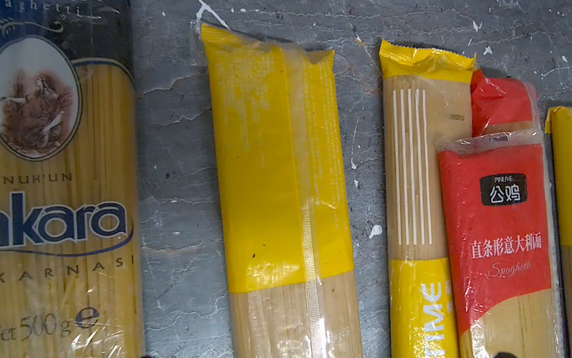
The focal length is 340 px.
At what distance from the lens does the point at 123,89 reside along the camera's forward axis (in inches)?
7.79

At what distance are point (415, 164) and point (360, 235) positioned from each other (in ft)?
0.214

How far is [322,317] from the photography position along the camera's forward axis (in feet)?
0.689

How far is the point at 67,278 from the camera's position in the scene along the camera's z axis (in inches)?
6.89

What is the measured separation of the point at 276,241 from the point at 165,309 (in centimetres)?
7.7

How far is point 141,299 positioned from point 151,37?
0.148 metres

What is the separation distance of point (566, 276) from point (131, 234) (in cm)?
38.1

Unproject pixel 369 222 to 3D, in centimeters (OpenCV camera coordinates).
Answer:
(6.7, 3.2, 25.5)

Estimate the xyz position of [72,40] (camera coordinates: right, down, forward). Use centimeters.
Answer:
(-10.6, -6.4, 18.5)

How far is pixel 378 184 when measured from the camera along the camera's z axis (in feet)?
0.850

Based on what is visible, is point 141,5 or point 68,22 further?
point 141,5

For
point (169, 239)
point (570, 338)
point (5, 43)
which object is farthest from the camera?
point (570, 338)

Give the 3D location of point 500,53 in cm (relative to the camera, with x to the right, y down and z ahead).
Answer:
(20.8, -11.3, 30.3)

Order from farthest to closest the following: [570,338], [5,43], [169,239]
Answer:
1. [570,338]
2. [169,239]
3. [5,43]

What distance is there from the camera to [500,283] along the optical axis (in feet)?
0.741

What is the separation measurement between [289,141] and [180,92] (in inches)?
2.96

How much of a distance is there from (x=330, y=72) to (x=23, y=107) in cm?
16.7

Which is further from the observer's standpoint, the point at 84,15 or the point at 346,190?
the point at 346,190

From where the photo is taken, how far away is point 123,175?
7.60 inches

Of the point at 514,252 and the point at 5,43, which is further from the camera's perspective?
the point at 514,252

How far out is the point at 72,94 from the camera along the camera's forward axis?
0.182 meters

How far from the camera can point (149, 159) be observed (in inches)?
8.56

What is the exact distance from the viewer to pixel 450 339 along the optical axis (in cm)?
23.3
